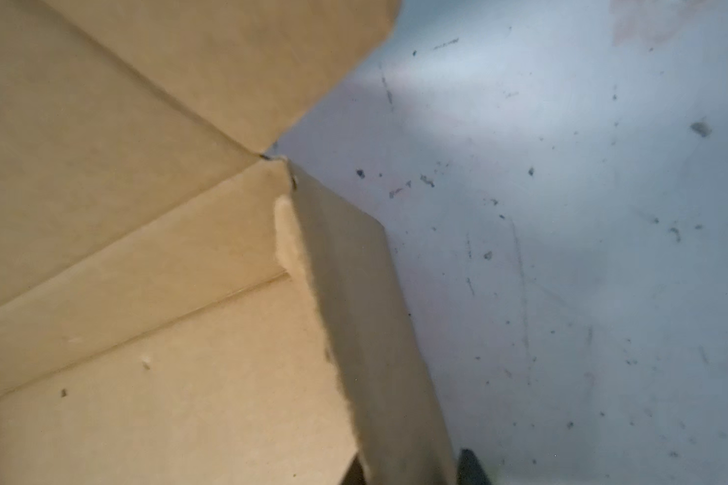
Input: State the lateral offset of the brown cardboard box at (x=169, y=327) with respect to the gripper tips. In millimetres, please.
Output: Left by 104 millimetres.
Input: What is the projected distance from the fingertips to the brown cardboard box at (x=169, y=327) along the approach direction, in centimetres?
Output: Roughly 6.1 centimetres.
